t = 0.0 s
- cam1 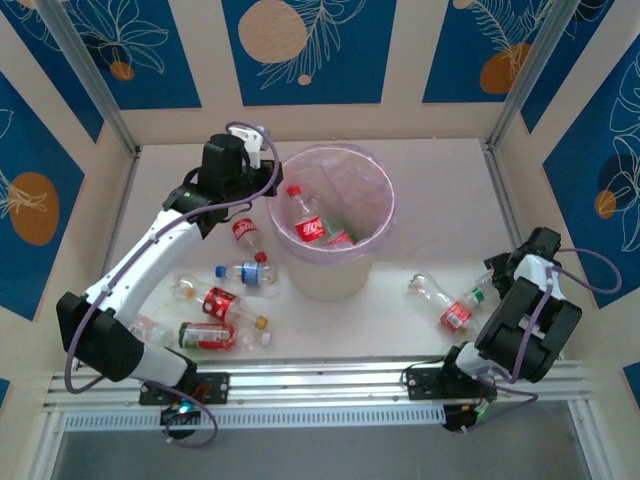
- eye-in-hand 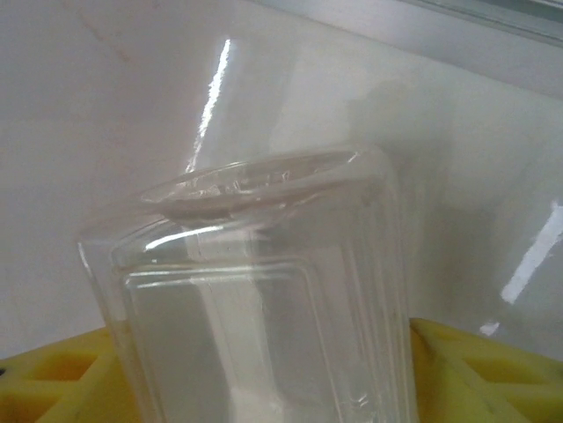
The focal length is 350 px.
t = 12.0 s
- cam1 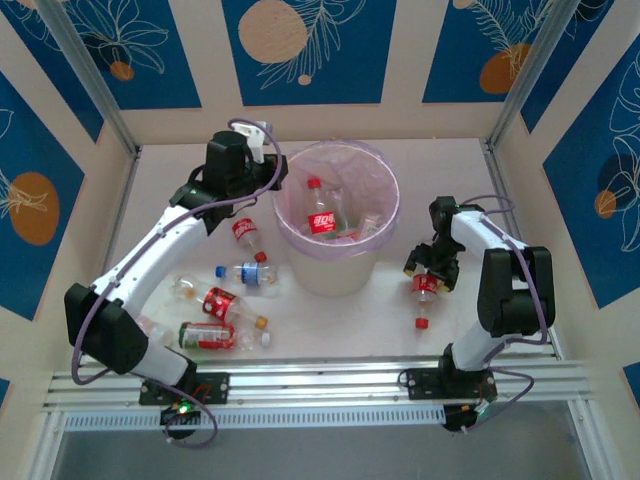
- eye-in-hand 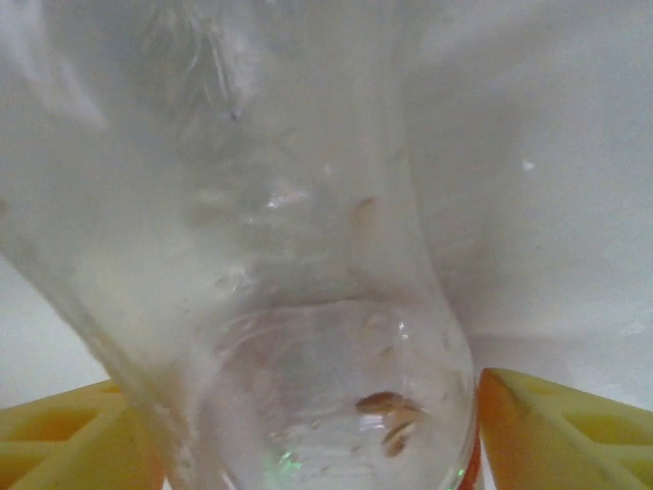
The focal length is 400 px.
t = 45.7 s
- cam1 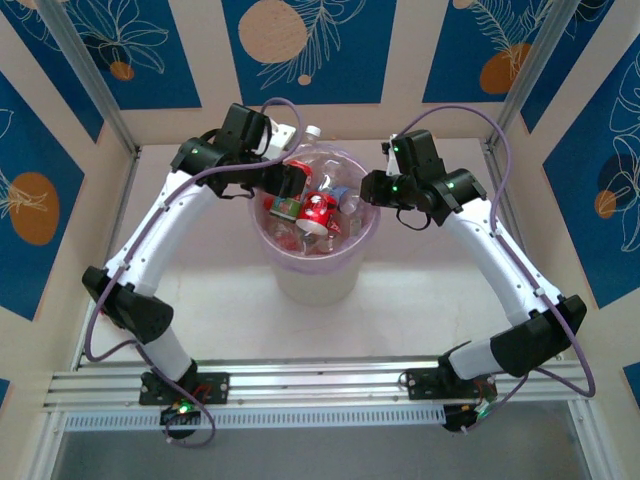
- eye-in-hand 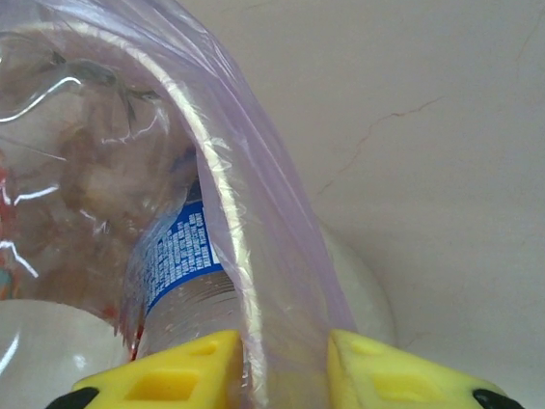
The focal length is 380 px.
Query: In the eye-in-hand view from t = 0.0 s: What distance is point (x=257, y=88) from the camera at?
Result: About 11 centimetres
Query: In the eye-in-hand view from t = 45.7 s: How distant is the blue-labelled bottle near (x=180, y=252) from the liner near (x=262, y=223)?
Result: About 6 centimetres
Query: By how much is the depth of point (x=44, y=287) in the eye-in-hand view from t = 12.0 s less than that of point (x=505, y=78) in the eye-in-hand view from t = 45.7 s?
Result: 23 centimetres
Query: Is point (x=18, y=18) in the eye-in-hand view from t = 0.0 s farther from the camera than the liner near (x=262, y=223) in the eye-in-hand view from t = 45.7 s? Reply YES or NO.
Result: YES
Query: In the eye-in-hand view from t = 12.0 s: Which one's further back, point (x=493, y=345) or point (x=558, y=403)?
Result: Point (x=493, y=345)
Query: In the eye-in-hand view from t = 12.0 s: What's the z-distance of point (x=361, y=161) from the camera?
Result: About 8 centimetres
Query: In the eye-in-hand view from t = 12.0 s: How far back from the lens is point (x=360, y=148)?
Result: About 8 centimetres
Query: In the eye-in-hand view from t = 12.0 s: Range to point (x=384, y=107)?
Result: About 7 centimetres
